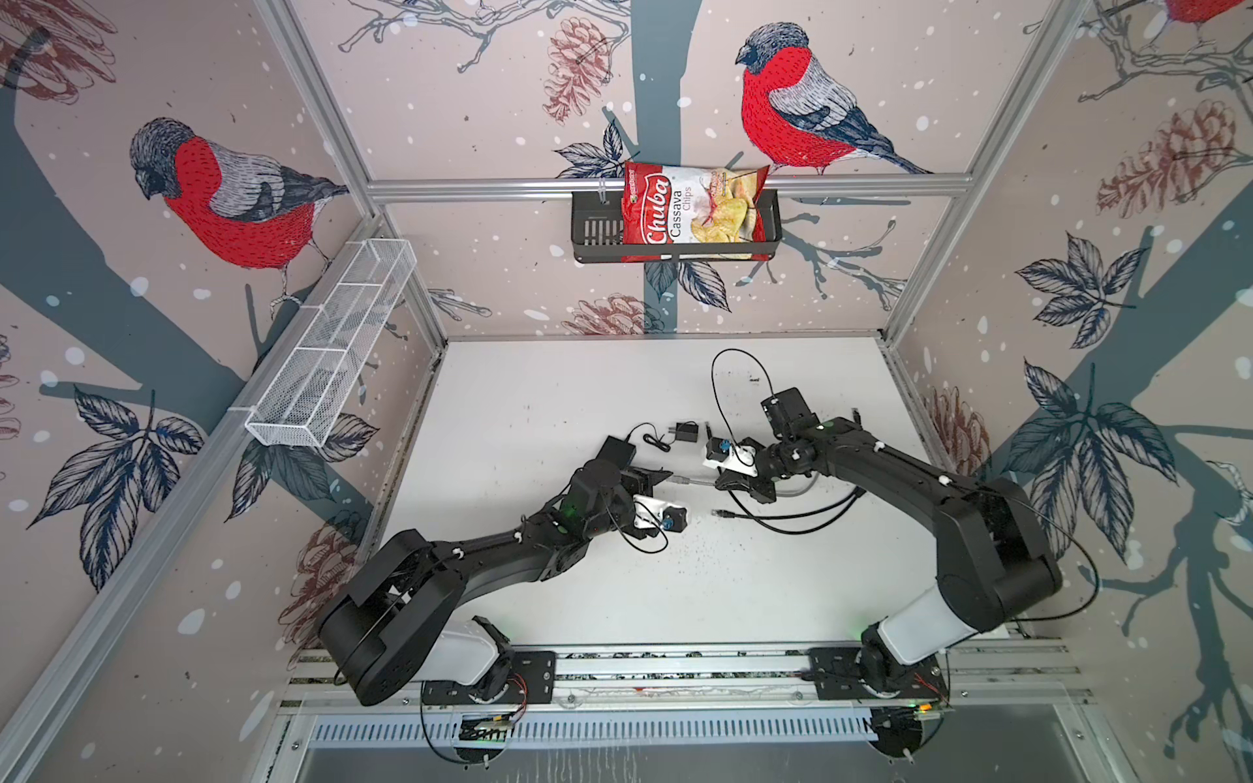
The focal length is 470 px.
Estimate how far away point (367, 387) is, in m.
0.982
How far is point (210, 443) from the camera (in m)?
0.609
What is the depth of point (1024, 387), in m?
0.835
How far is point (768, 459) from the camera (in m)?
0.768
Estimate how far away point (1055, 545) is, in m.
0.783
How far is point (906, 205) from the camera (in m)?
1.016
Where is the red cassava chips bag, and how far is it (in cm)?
(664, 203), 90.9 cm
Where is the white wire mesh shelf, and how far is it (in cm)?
(297, 404), 71.6 cm
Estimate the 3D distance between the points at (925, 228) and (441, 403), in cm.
118.5
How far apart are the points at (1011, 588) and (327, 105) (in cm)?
119.0
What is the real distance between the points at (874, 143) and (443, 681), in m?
1.222
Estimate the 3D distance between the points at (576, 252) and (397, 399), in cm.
61.2
